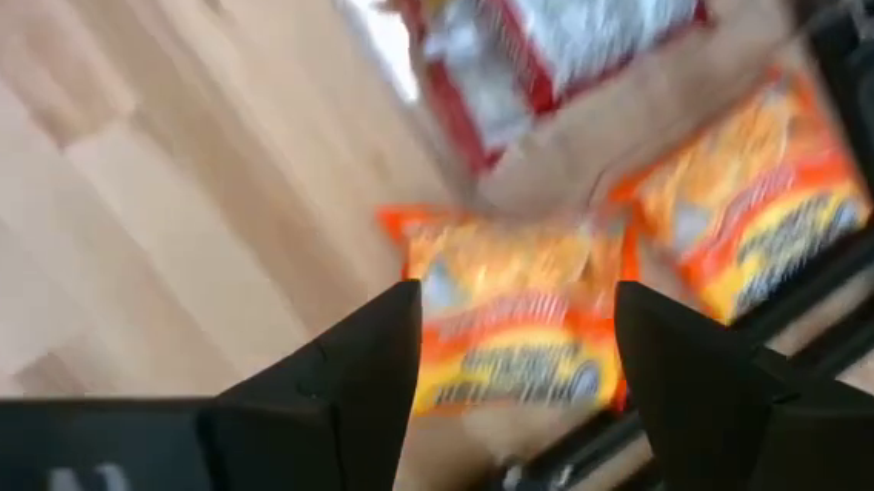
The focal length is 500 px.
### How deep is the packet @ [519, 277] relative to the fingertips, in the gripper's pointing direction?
10.8 cm from the fingertips.

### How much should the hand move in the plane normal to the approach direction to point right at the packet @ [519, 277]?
Move the gripper 1.0 cm to the right and 5.0 cm down.

